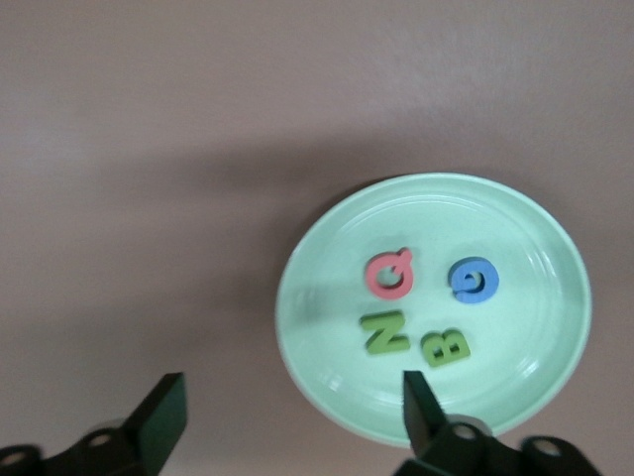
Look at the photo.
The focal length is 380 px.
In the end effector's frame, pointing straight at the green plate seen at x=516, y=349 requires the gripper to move down.
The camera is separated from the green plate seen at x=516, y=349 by 26.7 cm.
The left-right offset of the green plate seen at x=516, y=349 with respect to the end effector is 15.0 cm right.
